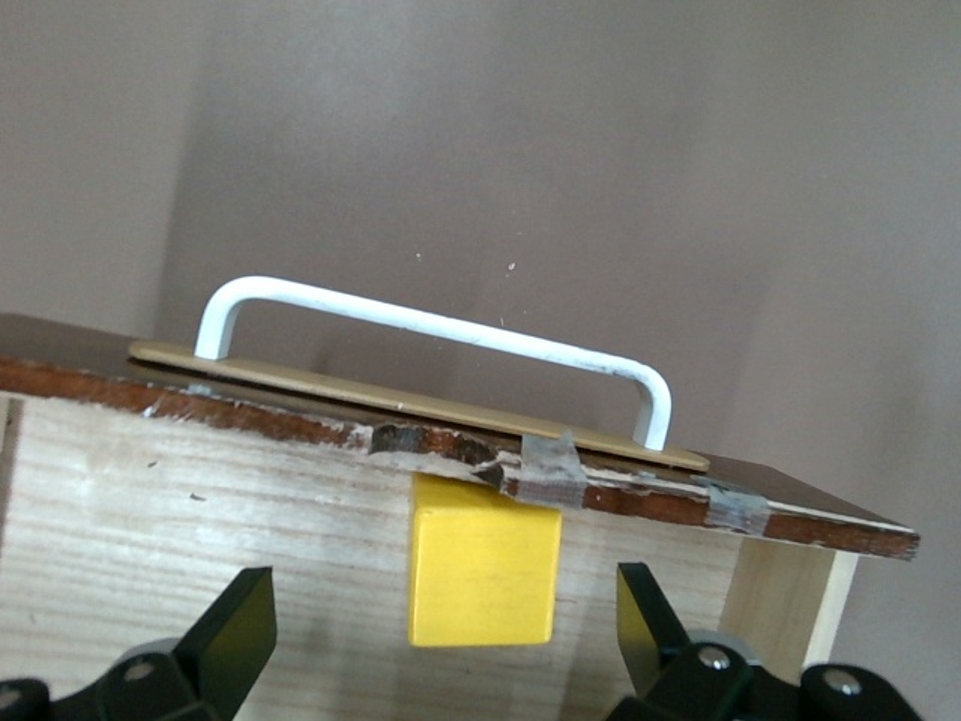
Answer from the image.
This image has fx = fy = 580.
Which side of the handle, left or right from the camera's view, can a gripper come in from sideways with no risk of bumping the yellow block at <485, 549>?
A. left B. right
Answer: A
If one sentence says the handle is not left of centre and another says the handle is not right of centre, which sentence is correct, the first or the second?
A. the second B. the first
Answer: A
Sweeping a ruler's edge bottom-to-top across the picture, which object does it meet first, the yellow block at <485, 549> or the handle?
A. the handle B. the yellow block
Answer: B
